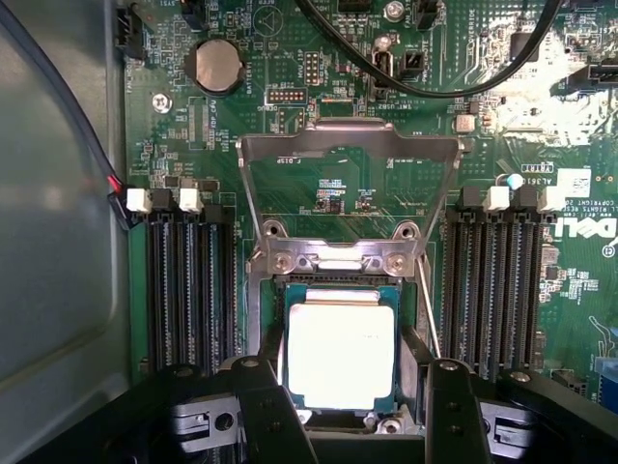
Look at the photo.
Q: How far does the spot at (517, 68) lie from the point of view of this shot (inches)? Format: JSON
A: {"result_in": 5.5}
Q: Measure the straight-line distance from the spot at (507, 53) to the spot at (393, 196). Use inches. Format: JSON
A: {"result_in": 2.9}
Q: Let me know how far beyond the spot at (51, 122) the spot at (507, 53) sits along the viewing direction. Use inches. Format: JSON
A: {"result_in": 1.2}
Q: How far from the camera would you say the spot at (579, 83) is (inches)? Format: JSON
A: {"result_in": 5.8}
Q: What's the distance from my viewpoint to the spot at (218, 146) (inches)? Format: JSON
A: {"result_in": 6.3}
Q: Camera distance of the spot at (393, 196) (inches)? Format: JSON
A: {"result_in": 6.3}
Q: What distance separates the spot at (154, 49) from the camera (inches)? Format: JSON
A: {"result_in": 6.2}
